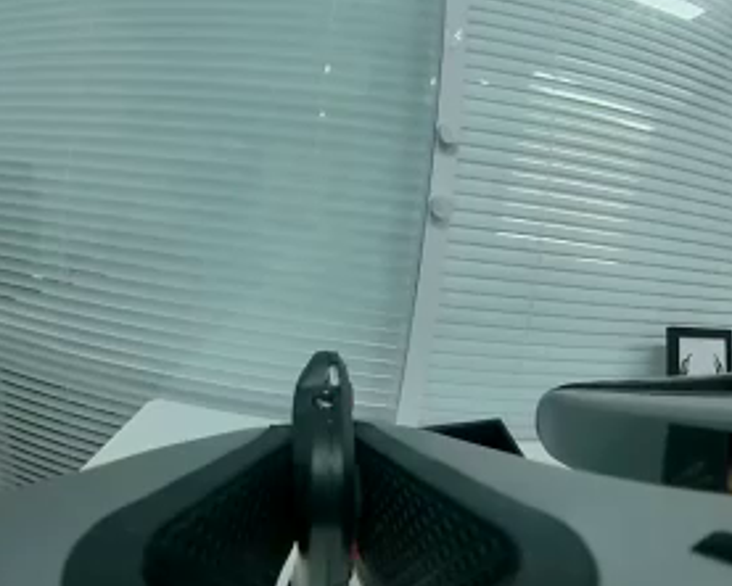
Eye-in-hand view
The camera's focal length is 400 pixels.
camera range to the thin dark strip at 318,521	8.2cm
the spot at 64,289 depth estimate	52.7cm
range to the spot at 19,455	59.1cm
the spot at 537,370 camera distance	60.5cm
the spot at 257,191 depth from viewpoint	51.9cm
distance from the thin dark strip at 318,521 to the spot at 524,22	65.0cm
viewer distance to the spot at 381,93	50.3cm
